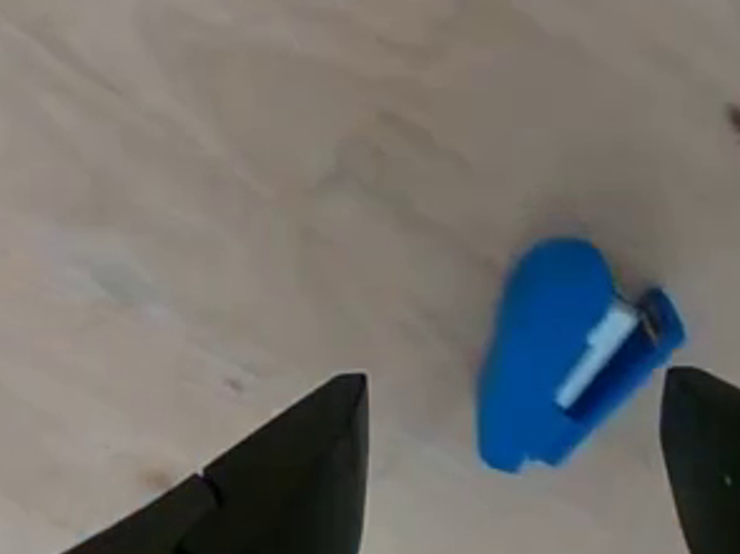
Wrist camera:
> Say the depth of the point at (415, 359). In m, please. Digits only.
0.151
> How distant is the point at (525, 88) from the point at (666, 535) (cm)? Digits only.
9.5
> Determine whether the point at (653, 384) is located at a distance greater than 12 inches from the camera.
no
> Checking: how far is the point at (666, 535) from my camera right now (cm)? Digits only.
16.0
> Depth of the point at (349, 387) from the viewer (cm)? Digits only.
9.9
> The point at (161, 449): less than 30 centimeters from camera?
yes
